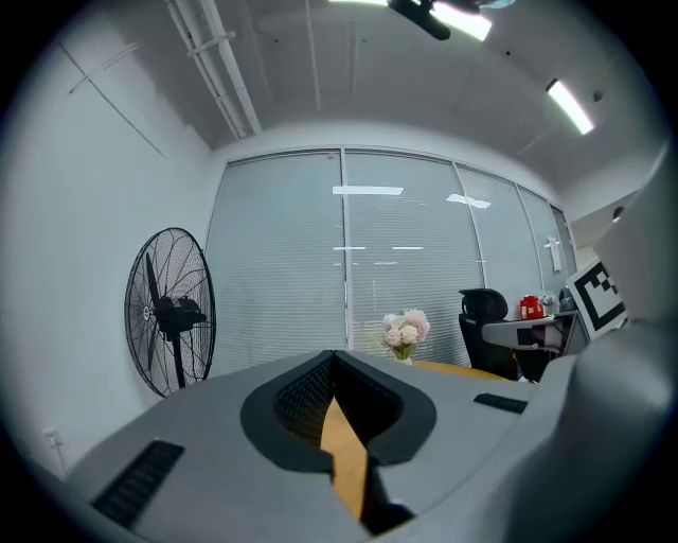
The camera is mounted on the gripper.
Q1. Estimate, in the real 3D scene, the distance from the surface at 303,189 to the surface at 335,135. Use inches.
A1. 28 in

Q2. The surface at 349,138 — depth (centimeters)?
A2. 126 cm

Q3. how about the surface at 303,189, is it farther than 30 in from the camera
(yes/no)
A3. Yes

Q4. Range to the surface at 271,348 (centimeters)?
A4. 94 cm

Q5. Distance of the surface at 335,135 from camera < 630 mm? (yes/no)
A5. No

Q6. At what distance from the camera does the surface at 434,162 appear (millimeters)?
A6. 1253 mm

